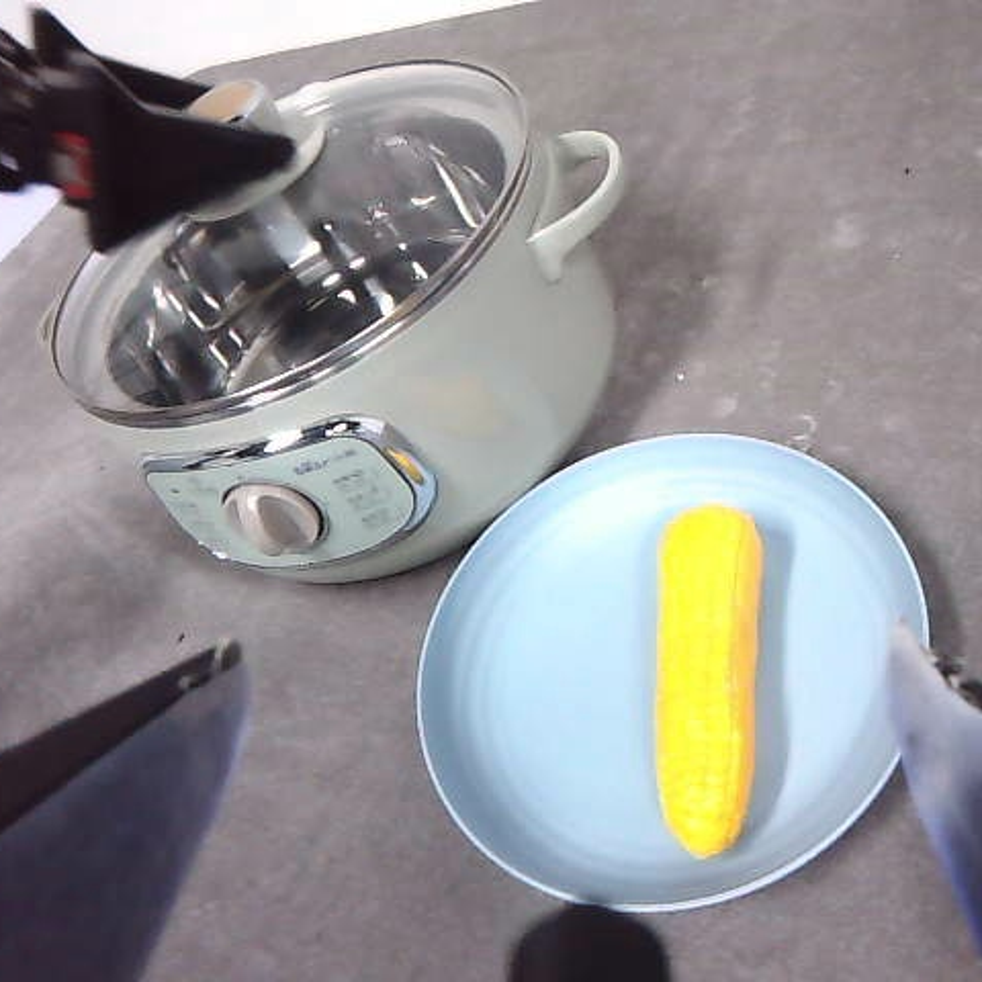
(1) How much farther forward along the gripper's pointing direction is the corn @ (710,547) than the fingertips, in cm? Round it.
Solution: 21 cm
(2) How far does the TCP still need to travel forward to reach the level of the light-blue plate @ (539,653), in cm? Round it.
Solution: 23 cm
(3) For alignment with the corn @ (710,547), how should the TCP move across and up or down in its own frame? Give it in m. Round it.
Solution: Right 0.05 m, down 0.08 m
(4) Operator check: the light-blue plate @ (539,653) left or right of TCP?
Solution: Left
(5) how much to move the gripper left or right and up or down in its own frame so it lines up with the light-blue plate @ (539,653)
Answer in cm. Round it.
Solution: Left 1 cm, down 14 cm
